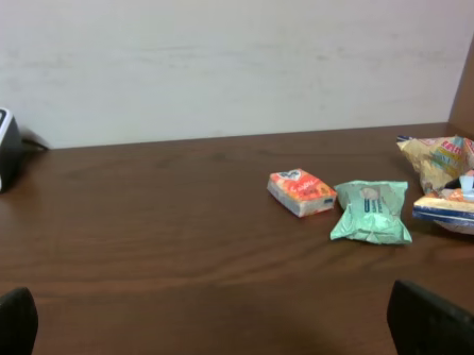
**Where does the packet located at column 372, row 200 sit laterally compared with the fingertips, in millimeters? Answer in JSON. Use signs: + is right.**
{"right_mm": 184}

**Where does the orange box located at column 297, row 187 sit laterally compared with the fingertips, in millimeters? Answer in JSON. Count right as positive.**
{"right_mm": 112}

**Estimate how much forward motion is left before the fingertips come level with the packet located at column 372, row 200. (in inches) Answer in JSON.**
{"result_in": 10.7}

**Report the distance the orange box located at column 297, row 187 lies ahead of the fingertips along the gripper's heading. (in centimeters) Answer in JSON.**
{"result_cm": 32.0}

